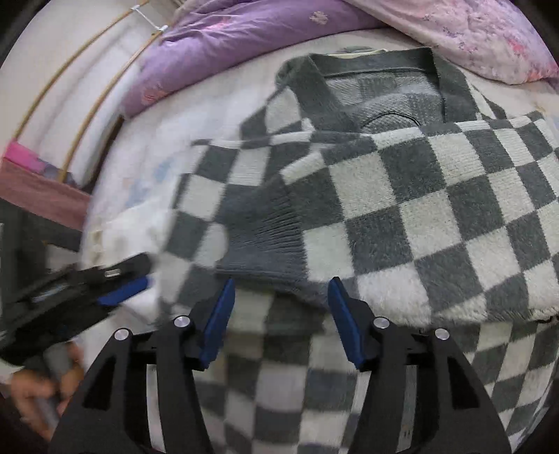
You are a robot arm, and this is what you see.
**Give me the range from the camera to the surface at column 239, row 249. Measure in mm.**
Estimated at 218 mm.

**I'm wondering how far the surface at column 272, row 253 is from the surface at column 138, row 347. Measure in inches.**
My estimate is 5.9 in.

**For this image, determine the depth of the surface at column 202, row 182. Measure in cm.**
Somewhere near 26.2 cm.

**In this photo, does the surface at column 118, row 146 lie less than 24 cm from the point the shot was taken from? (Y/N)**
N.

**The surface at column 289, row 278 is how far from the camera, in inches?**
7.3 in or so.

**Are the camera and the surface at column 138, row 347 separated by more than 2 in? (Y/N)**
Y.

